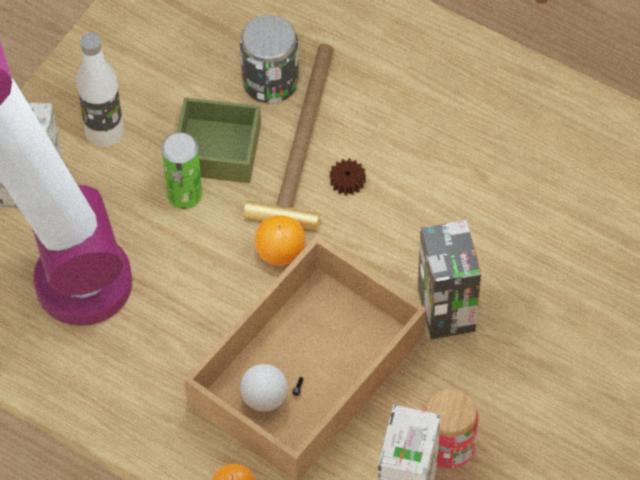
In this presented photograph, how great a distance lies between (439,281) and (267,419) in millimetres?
319

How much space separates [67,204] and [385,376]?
1.719 ft

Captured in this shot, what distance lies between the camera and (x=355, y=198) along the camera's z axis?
3462 mm

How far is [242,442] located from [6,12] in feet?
4.897

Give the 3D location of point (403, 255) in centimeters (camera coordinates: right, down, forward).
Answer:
(12.4, 2.3, 340.8)

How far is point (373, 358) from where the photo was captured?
10.874ft

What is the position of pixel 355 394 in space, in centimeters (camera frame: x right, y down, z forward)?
(5.0, 21.6, 321.5)

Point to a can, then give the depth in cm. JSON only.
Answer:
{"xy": [182, 170], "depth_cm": 336.0}

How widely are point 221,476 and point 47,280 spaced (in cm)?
37.6

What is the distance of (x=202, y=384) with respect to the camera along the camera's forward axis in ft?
10.703

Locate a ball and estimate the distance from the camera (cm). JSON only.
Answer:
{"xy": [263, 387], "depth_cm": 322.0}

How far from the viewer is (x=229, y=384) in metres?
3.294

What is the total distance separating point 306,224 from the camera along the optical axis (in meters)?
3.415

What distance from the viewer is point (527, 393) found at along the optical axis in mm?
3286

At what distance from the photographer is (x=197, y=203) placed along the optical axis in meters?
3.453

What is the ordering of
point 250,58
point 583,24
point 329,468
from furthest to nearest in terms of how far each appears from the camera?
point 583,24 → point 250,58 → point 329,468

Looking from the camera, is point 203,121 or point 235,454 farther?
point 203,121

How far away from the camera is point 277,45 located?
3.464m

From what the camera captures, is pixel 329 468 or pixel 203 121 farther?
pixel 203 121
